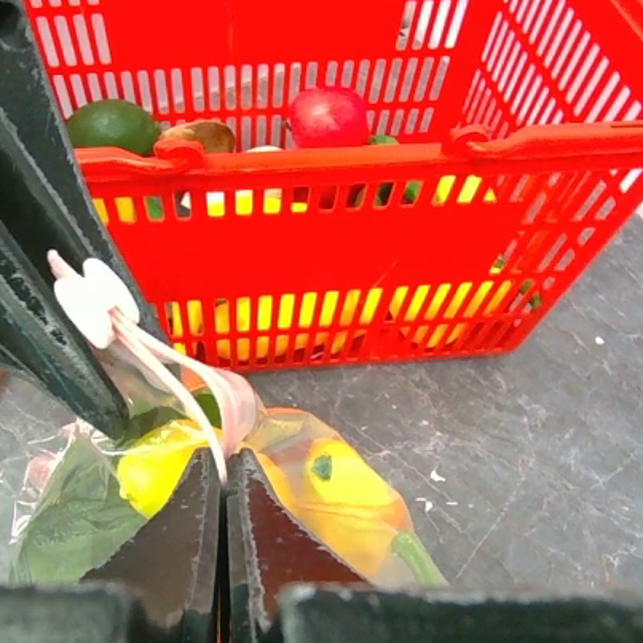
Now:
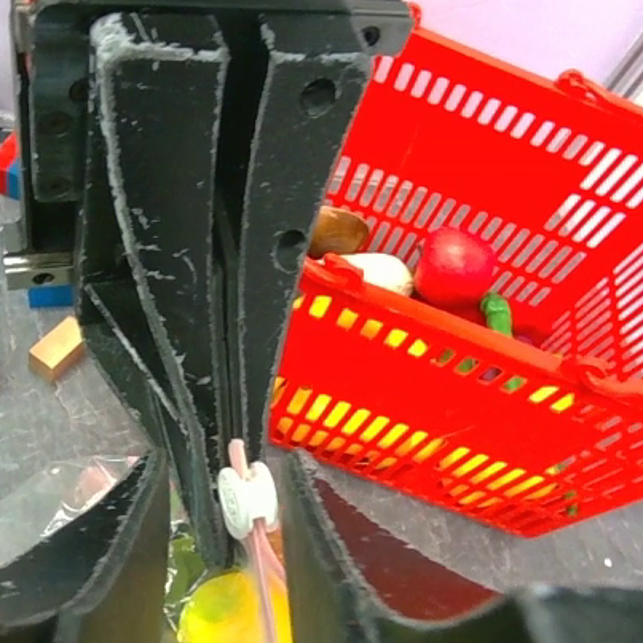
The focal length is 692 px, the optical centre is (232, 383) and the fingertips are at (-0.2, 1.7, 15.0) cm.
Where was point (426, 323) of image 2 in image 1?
[289, 168]
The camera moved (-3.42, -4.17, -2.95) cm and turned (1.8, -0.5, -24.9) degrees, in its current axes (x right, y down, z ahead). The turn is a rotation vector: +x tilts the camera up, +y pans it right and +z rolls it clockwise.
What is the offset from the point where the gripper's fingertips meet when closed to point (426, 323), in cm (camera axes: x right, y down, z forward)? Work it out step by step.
In image 1: (289, 168)
Lens distortion: small
Without the rotation = (289, 168) rotated by (-1.8, 0.5, 24.9) degrees = (374, 235)
Parallax in y = 235 - 323 = -88 px
Pixels from centre = 235 - 383 = -148 px
Depth = (focal length * move down - pixels from centre * move ahead) / parallax = (692 * (-4.17) - (-148) * (-2.95)) / (-88) = (-2885.64 - 436.6) / (-88) = -3322.24 / (-88) = 37.8 cm
Right of the camera = (x - centre x) * depth / focal length = (426 - 232) * 37.8 / 692 = 10.6 cm
Down from the camera = (y - centre y) * depth / focal length = (323 - 383) * 37.8 / 692 = -3.3 cm
Offset = (right, down, depth) - fingertips = (10.6, -3.3, 37.8) - (-0.2, 1.7, 15.0) = (10.8, -5.0, 22.8) cm
Would the fingertips close on that exact spot? no
